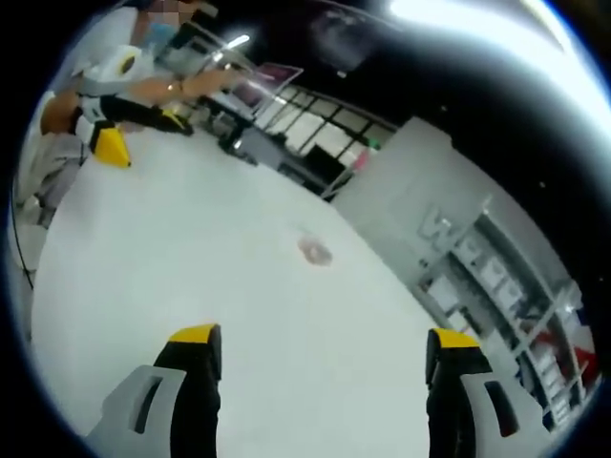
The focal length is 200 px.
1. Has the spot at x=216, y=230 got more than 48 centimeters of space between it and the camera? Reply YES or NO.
NO.
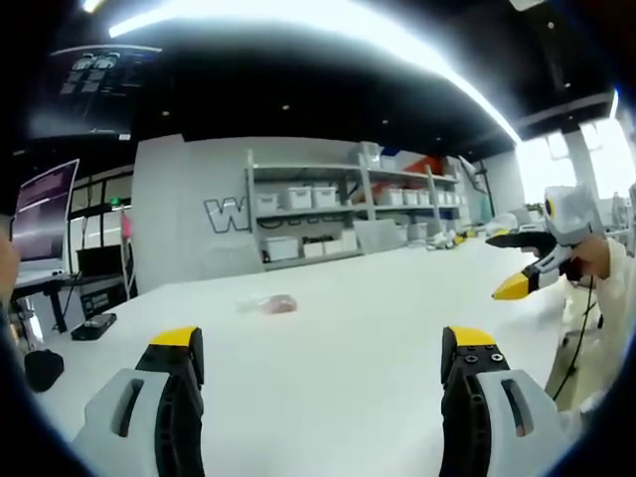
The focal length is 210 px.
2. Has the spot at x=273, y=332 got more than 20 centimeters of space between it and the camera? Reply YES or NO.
YES.
